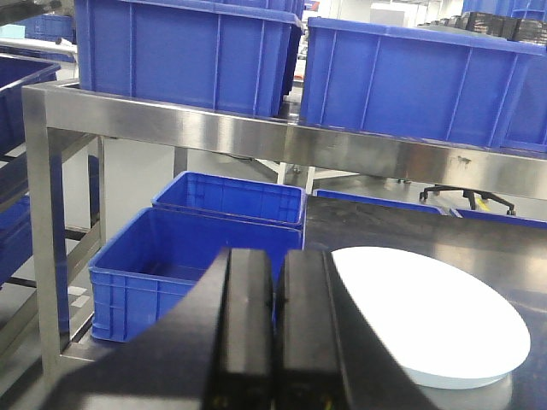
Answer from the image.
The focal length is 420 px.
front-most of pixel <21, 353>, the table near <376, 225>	the table near <376, 225>
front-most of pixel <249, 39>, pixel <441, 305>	pixel <441, 305>
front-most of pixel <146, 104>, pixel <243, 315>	pixel <243, 315>
